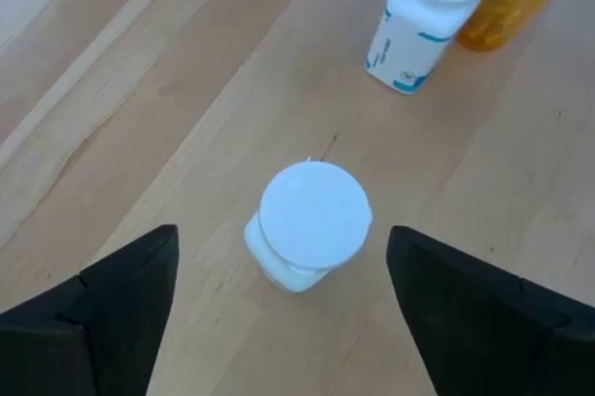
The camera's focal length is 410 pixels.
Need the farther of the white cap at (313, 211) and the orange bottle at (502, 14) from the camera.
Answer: The orange bottle.
